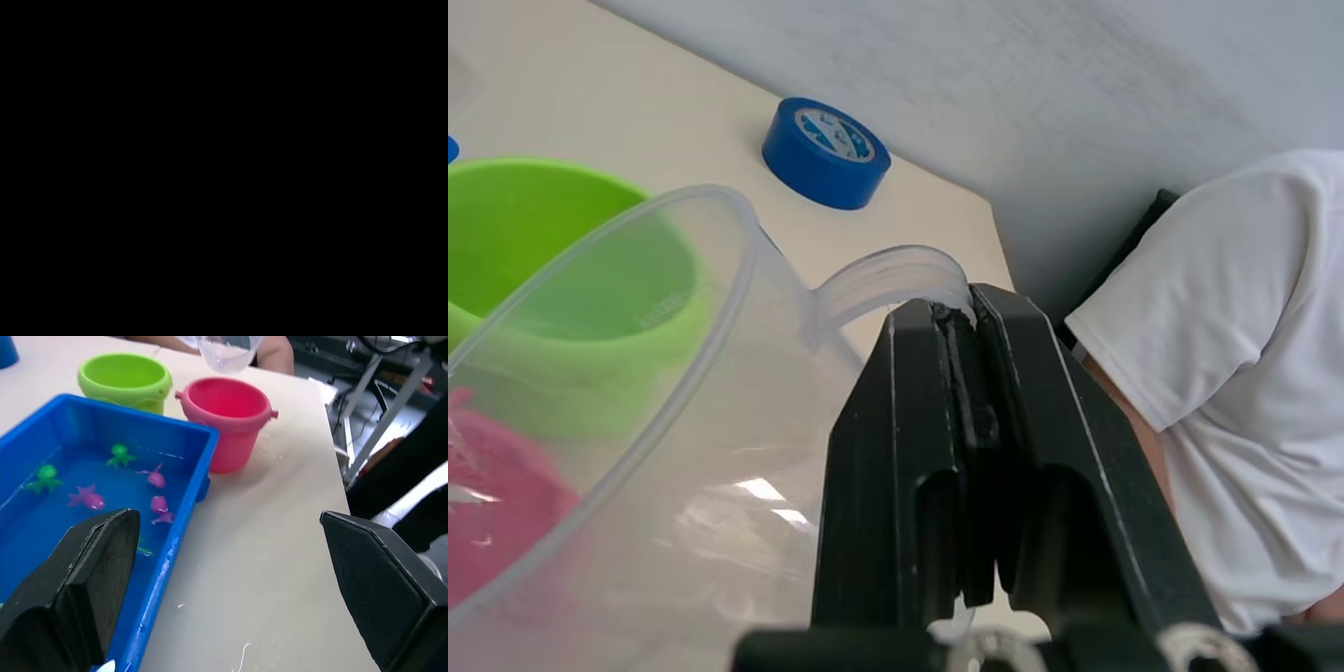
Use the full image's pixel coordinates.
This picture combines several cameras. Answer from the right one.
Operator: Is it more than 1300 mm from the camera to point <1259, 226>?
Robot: No.
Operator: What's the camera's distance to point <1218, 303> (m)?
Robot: The depth is 0.53 m.
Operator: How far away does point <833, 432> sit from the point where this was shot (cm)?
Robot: Depth: 6 cm.
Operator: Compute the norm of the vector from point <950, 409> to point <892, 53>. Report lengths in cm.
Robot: It's about 61 cm.
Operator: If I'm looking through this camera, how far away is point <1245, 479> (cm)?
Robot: Point <1245, 479> sits about 59 cm away.
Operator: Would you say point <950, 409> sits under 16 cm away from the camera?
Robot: Yes.
